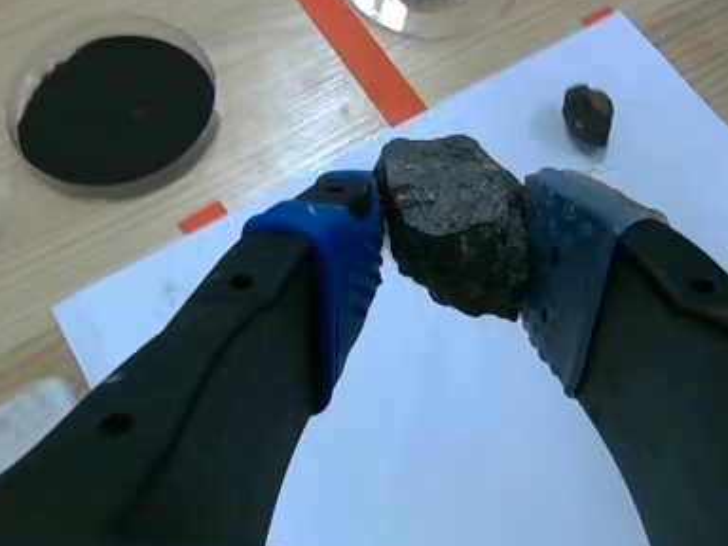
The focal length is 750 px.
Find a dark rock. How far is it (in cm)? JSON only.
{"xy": [452, 211], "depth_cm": 14.6}
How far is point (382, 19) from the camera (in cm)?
36.0
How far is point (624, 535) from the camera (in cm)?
26.6
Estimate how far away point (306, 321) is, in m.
0.118
